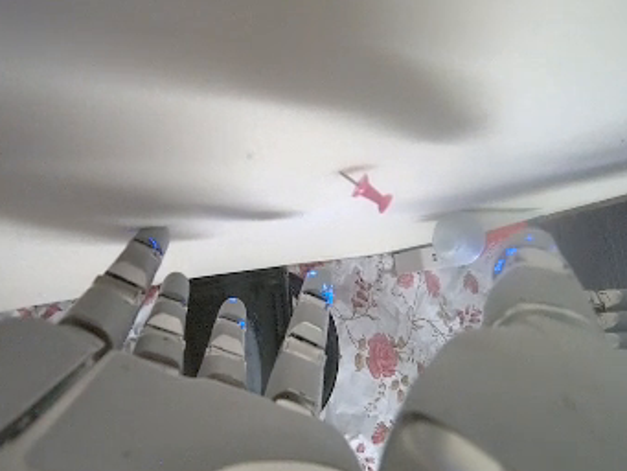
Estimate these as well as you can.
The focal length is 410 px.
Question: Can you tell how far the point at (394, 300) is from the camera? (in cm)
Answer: 90.5 cm

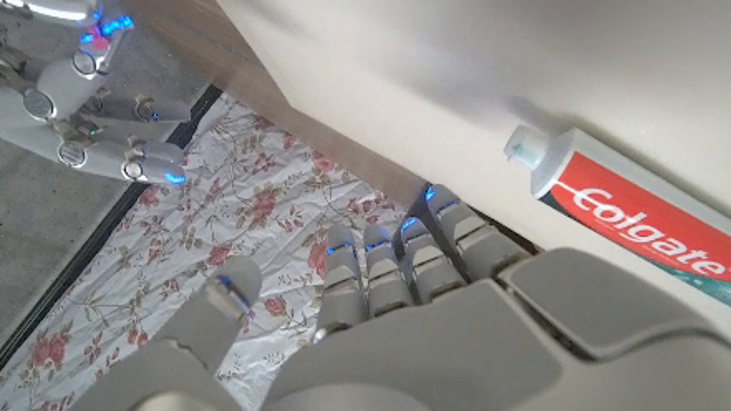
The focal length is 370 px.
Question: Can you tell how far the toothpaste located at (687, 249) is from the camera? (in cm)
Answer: 16.8 cm

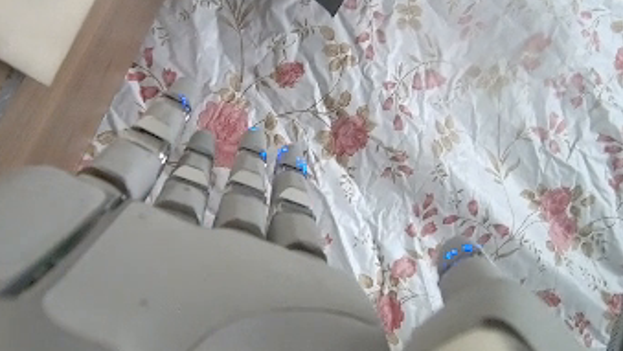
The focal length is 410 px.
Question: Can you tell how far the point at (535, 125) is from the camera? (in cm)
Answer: 67.4 cm

